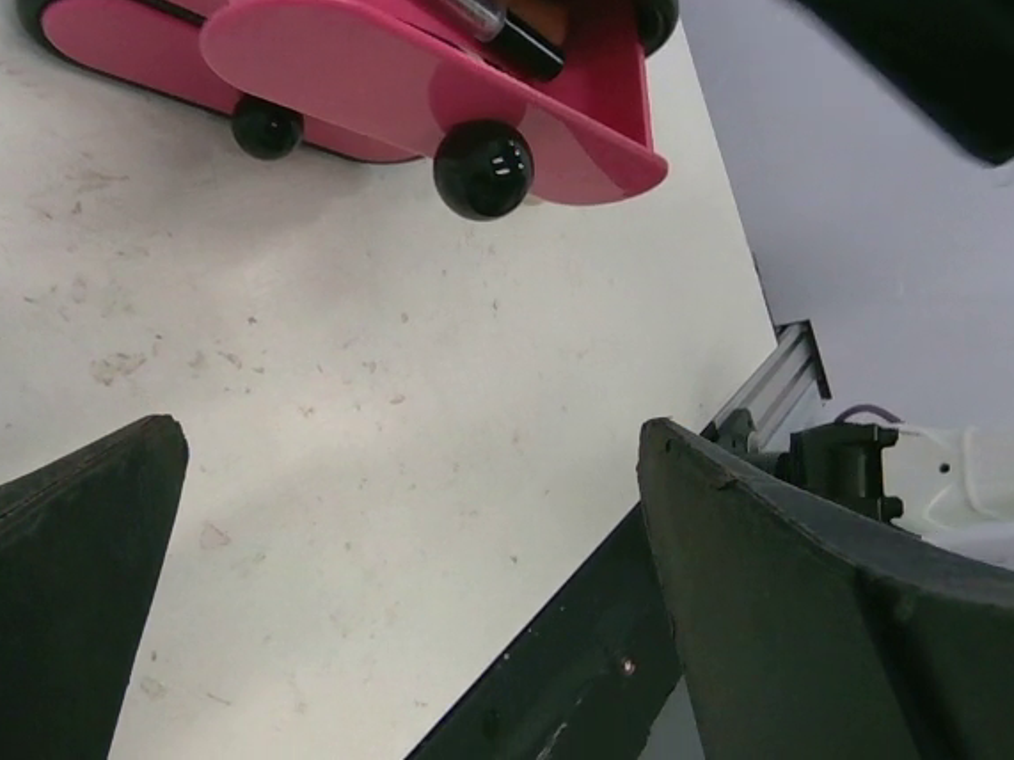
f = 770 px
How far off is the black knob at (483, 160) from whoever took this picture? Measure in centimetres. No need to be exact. 22 centimeters
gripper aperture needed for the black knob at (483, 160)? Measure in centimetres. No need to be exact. 3 centimeters
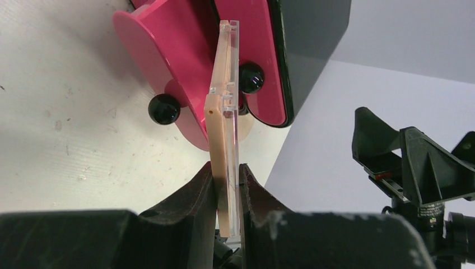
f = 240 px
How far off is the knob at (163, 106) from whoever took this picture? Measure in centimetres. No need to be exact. 23 centimeters
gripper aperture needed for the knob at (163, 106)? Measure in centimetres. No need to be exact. 3 centimeters
